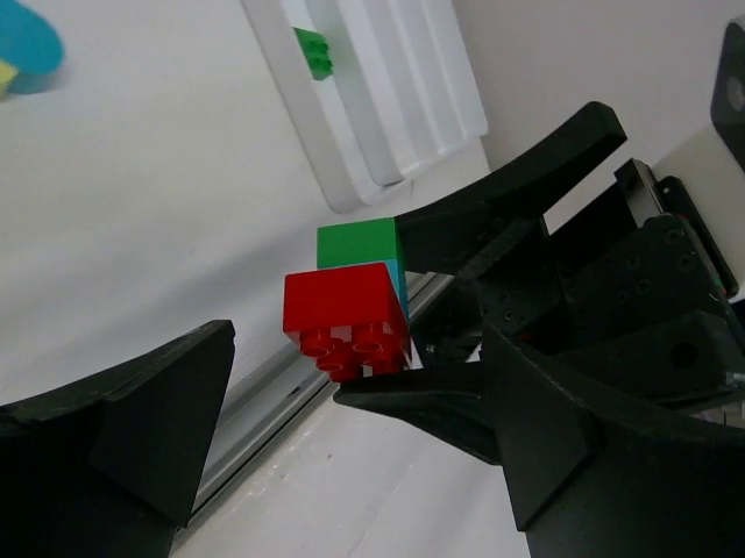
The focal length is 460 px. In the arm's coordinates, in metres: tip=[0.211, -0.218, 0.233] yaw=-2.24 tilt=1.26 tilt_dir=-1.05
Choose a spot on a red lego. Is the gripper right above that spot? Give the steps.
Red lego: pixel (345, 320)
Spot straight below the gripper: (353, 334)
Error right in the image ≈ -0.015 m
Error up in the image ≈ 0.003 m
Image right, in the arm's axes = (cos(yaw), sin(yaw)) = (cos(-2.24), sin(-2.24)) = (-0.620, -0.784)
Image up, in the arm's axes = (-sin(yaw), cos(yaw)) = (0.784, -0.620)
Move = error right * image right + error up * image up = -0.015 * (-0.620, -0.784) + 0.003 * (0.784, -0.620) = (0.012, 0.010) m
Goal = tip + move = (0.211, -0.218) + (0.012, 0.010) = (0.223, -0.208) m
Length of the move = sqrt(0.012^2 + 0.010^2) = 0.016 m
Lined up (within 0.02 m)? 0.016 < 0.02, so yes
